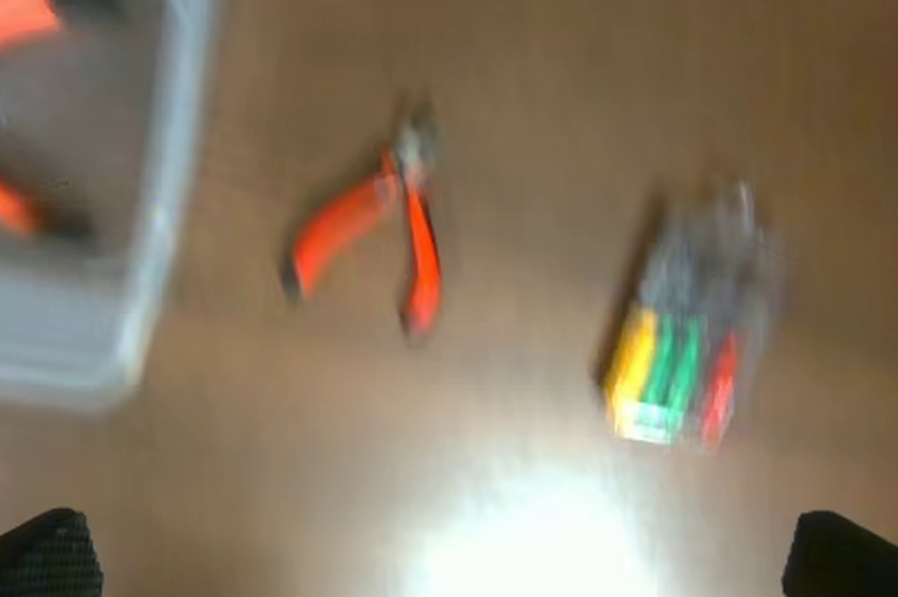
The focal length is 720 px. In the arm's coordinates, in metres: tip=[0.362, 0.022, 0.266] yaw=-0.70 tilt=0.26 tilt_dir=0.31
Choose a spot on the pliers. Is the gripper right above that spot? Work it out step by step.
Pliers: at (348, 217)
Spot straight below the gripper: (363, 242)
Error right in the image ≈ -0.007 m
Error up in the image ≈ 0.012 m
Image right, in the arm's axes = (cos(yaw), sin(yaw)) = (cos(-0.70), sin(-0.70)) = (0.765, -0.644)
Image up, in the arm's axes = (-sin(yaw), cos(yaw)) = (0.644, 0.765)
Move = error right × image right + error up × image up = -0.007 × (0.765, -0.644) + 0.012 × (0.644, 0.765) = (0.002, 0.014) m
Goal = tip + move = (0.362, 0.022) + (0.002, 0.014) = (0.364, 0.036) m
Length of the move = √(0.002² + 0.014²) = 0.014 m
Lined up (within 0.02 m)? 0.014 < 0.02, so yes
